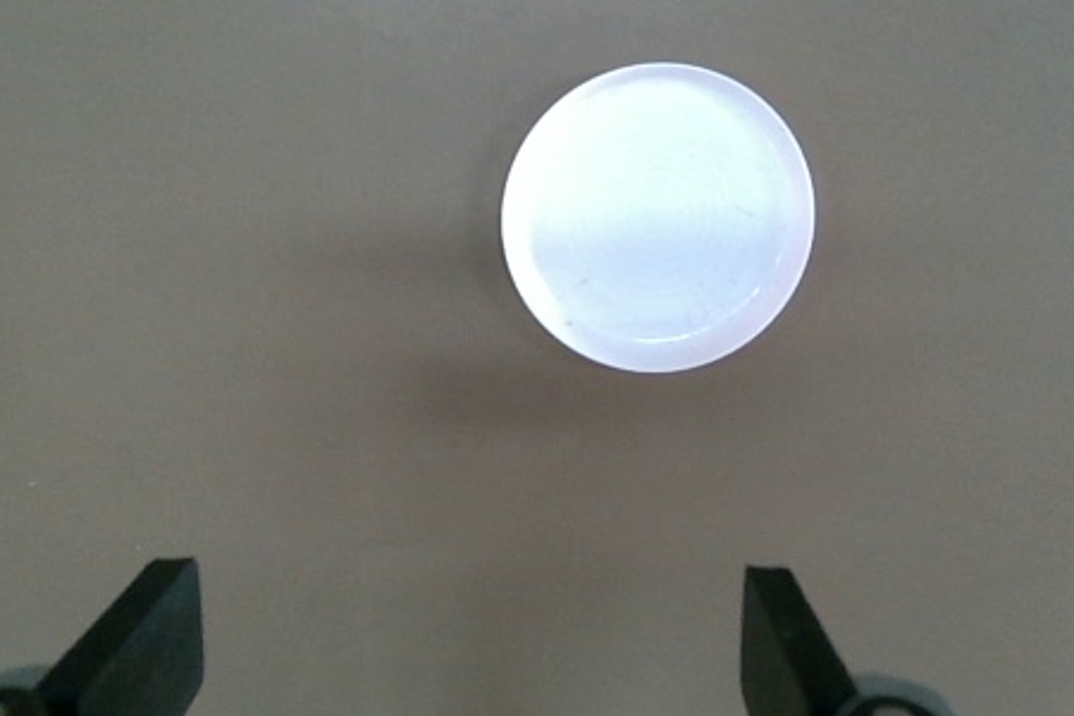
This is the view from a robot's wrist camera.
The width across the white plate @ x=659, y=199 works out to 184 millimeters.
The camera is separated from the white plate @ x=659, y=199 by 555 millimeters.
